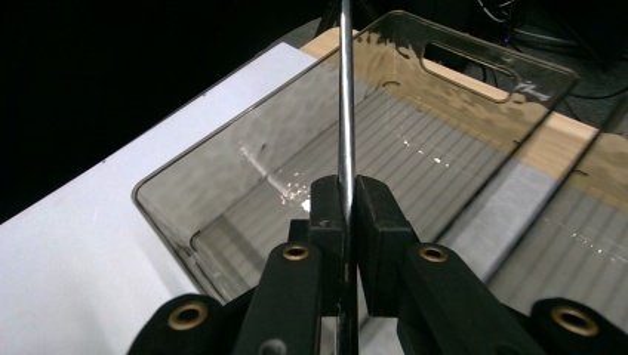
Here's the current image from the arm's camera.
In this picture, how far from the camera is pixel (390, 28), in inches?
11.4 in

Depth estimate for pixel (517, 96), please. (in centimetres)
24.7 cm

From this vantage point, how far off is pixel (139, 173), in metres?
0.310 m

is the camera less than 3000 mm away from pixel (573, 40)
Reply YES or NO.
YES

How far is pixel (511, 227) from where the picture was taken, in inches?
9.2 in

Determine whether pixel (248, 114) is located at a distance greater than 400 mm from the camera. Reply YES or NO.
NO

